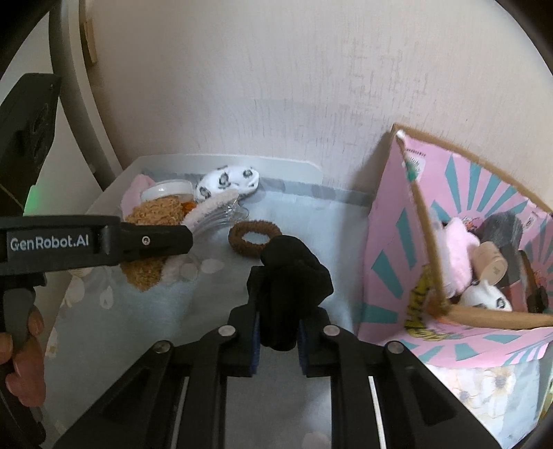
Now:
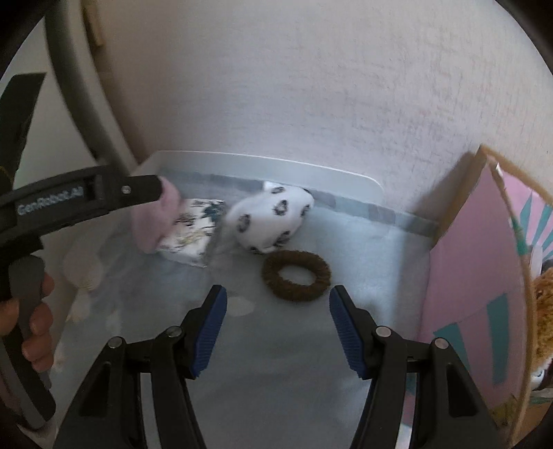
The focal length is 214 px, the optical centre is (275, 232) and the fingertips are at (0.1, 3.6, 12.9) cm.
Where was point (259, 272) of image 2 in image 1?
[226, 240]
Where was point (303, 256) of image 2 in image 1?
[260, 223]
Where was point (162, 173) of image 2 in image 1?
[145, 173]
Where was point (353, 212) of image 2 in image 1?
[300, 192]
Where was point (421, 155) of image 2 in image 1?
[348, 140]
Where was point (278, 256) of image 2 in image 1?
[240, 225]
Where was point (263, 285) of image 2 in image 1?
[230, 248]
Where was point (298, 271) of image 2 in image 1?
[257, 235]
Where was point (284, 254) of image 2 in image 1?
[244, 223]
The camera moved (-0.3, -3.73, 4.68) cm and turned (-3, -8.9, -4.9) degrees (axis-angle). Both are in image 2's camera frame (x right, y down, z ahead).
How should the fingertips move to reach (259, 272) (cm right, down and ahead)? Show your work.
Match in image 1: (226, 240)
Lens distortion: small
Corrected for the turn = (226, 240) rotated by (3, 8.9, 4.9) degrees = (260, 226)
Disparity in y = 226 - 272 = -46 px
Pixels from centre = 226 - 232 = -6 px
Depth = (focal length * move down - pixels from centre * move ahead) / disparity = (214 * (-3.73) - (-6) * 4.68) / (-46) = (-798.22 - (-28.08)) / (-46) = -770.14 / (-46) = 16.7 cm
Right of the camera = (x - centre x) * depth / focal length = (259 - 275) * 16.7 / 214 = -1.2 cm
Down from the camera = (y - centre y) * depth / focal length = (272 - 232) * 16.7 / 214 = 3.1 cm
Offset = (right, down, depth) - fingertips = (-1.2, 3.1, 16.7) - (0.1, 3.6, 12.9) = (-1.3, -0.5, 3.8) cm
Between the fingers? no
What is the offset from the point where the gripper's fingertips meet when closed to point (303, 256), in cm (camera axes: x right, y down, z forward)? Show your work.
Match in image 1: (260, 223)
Lens distortion: small
Corrected for the turn = (260, 223) rotated by (3, 8.9, 4.9) degrees = (295, 212)
Disparity in y = 212 - 256 = -44 px
Pixels from centre = 212 - 232 = -20 px
Depth = (focal length * move down - pixels from centre * move ahead) / disparity = (214 * (-3.73) - (-20) * 4.68) / (-44) = (-798.22 - (-93.6)) / (-44) = -704.62 / (-44) = 16.0 cm
Right of the camera = (x - centre x) * depth / focal length = (303 - 275) * 16.0 / 214 = 2.1 cm
Down from the camera = (y - centre y) * depth / focal length = (256 - 232) * 16.0 / 214 = 1.8 cm
Offset = (right, down, depth) - fingertips = (2.1, 1.8, 16.0) - (0.1, 3.6, 12.9) = (2.0, -1.8, 3.1) cm
Between the fingers? no
